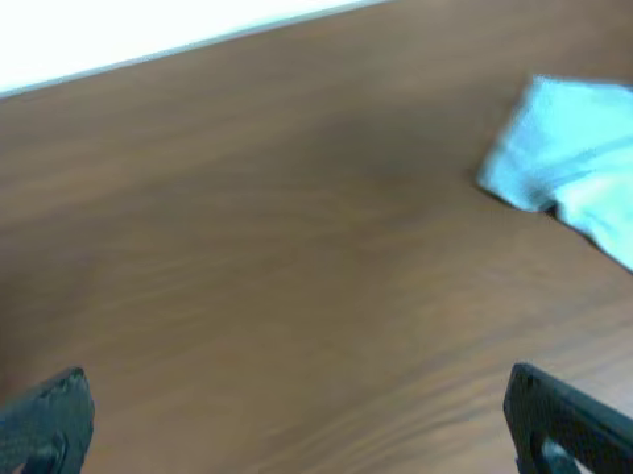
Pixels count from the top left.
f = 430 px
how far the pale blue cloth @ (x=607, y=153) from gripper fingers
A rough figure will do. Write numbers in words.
forty-two centimetres

